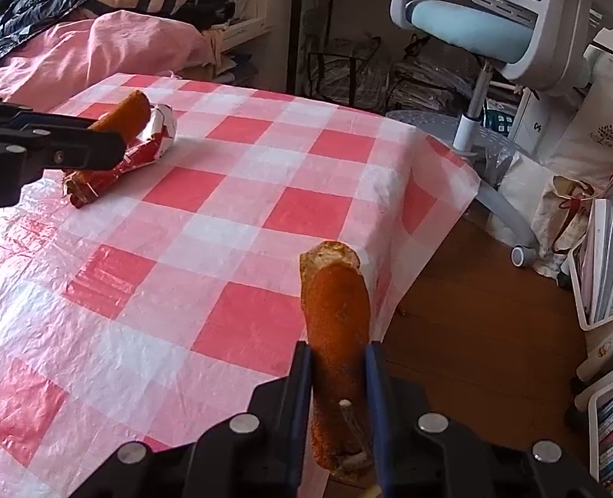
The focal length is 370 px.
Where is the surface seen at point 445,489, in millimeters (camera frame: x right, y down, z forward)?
(25, 45, 54)

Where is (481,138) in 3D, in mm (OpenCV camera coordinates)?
(423, -276, 806)

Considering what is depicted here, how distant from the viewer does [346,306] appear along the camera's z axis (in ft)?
0.410

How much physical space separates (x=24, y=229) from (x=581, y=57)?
29.83 inches

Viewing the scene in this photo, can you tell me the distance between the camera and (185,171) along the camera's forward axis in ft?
1.048

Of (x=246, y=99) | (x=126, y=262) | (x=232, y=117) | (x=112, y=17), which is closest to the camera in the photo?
(x=126, y=262)

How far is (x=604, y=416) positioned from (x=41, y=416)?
770mm

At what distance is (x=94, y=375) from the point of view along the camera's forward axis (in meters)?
0.176

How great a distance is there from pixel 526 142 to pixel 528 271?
0.401m

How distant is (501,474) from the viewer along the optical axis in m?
0.060

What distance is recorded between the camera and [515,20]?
1.608 feet

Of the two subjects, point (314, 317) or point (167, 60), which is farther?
point (167, 60)

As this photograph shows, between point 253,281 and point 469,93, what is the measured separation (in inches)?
54.02

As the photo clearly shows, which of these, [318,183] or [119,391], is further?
[318,183]

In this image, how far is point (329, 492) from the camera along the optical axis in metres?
0.489

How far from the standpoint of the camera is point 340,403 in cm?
10.7

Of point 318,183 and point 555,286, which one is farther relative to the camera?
point 555,286

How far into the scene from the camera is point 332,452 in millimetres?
108

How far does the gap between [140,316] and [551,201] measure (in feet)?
2.765

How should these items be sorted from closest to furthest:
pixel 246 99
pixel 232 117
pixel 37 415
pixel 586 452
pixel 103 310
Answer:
pixel 37 415
pixel 103 310
pixel 232 117
pixel 246 99
pixel 586 452

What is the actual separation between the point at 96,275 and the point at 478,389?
659mm

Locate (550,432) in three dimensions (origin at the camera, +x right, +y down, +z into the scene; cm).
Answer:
(46.5, 35.4, 53.3)

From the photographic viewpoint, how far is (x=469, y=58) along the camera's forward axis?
1.246 metres
